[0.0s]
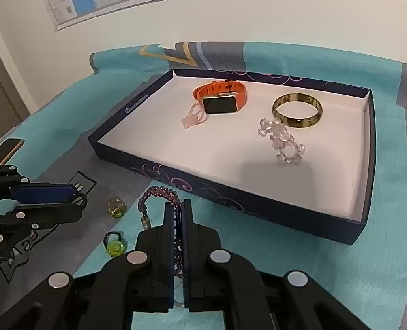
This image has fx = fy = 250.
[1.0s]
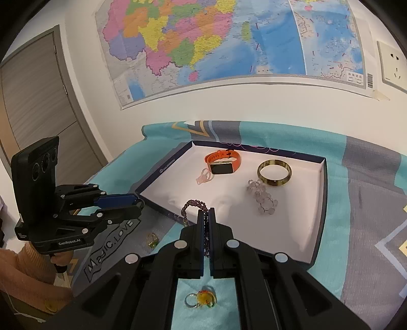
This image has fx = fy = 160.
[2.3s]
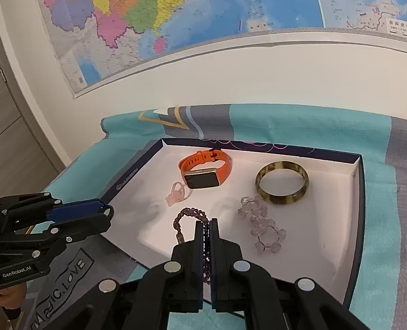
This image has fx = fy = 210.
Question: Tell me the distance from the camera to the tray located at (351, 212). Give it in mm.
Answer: approximately 165 millimeters

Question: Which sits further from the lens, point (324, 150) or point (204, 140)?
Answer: point (204, 140)

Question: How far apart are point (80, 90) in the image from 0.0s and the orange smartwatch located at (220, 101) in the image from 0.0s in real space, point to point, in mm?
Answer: approximately 375 millimeters

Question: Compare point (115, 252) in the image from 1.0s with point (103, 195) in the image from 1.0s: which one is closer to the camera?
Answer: point (103, 195) in the image from 1.0s

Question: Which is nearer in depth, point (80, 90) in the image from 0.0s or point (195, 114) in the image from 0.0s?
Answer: point (195, 114) in the image from 0.0s

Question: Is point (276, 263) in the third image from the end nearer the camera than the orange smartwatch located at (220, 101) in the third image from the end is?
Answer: yes

